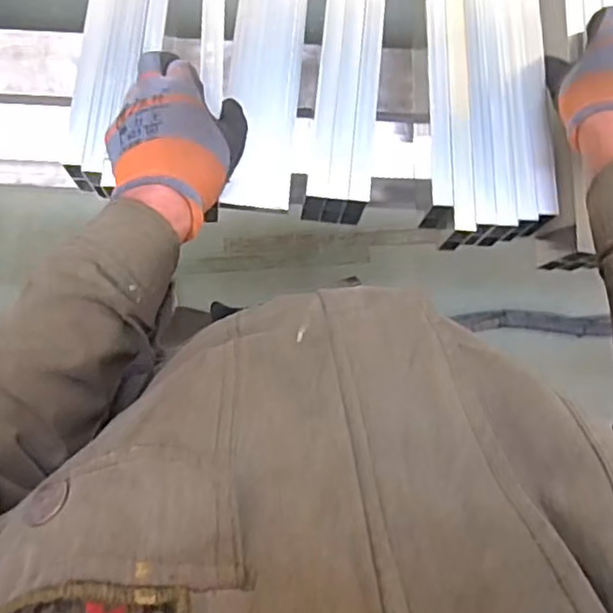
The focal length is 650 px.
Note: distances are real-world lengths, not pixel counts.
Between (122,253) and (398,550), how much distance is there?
0.940 feet

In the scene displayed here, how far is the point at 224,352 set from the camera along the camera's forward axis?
363 millimetres

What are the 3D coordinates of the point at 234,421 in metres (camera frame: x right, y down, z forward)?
(-0.033, 0.049, 0.301)

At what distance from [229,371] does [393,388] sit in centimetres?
8.4

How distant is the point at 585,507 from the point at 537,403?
54mm

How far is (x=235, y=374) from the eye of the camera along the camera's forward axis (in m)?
0.338

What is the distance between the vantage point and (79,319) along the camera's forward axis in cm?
42.6

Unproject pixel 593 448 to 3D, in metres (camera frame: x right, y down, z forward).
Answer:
(0.116, 0.055, 0.277)

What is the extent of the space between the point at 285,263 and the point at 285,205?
828 millimetres

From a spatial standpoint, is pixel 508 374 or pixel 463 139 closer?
pixel 508 374

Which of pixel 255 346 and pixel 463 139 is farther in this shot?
pixel 463 139

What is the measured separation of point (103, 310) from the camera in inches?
17.08

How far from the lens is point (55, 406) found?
0.398 metres

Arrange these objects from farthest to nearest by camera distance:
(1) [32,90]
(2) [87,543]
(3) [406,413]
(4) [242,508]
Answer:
(1) [32,90] → (3) [406,413] → (4) [242,508] → (2) [87,543]

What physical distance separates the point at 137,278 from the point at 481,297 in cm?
117.9

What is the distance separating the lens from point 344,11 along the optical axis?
2.115ft

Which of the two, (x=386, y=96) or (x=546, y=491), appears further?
(x=386, y=96)

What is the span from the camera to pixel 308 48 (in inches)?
27.61

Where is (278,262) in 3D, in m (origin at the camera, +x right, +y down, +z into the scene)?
(-0.066, -0.109, 1.492)

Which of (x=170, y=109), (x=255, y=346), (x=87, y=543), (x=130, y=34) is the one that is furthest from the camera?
(x=130, y=34)

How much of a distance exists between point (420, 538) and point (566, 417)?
91 mm

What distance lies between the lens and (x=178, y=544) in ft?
0.765

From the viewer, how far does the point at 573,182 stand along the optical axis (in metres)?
0.618
